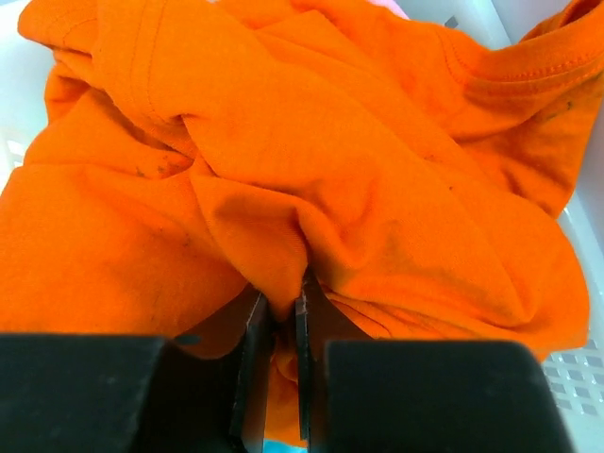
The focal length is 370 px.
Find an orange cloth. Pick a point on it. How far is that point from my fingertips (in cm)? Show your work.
Where the fingertips would meet: pixel (286, 273), depth ~ 14.9 cm
Orange cloth: pixel (229, 143), depth ~ 11.1 cm
Forward = object depth - fingertip depth = 11.1 - 14.9 = -3.8 cm
Right of the fingertips ~ -1.6 cm
Down from the fingertips ~ -4.3 cm
Total distance = sqrt(forward**2 + right**2 + down**2) = sqrt((-3.8)**2 + (-1.6)**2 + (-4.3)**2) = 6.0 cm
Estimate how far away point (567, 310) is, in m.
0.13
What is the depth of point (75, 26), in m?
0.13
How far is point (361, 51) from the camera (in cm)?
16.1
